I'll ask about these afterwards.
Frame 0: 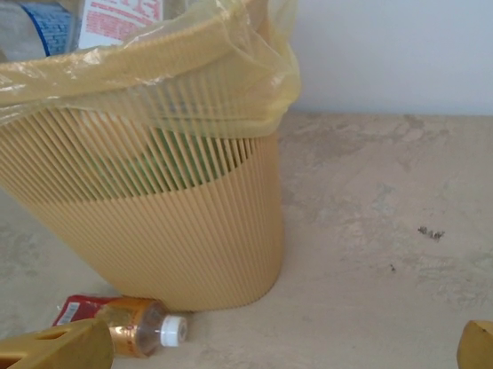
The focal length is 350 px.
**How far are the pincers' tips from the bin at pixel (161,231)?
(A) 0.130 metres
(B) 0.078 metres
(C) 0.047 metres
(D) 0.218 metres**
D

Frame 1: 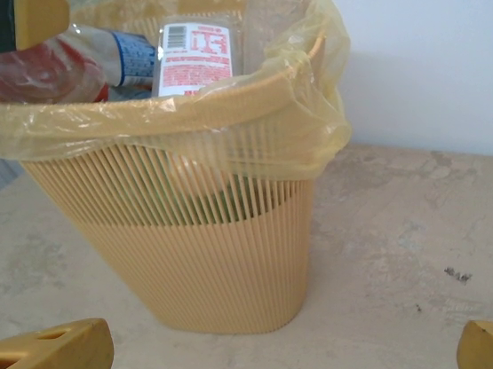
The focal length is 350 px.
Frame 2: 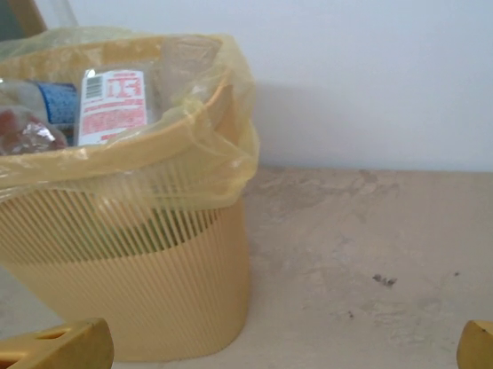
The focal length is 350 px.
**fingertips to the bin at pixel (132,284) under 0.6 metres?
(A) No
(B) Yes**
B

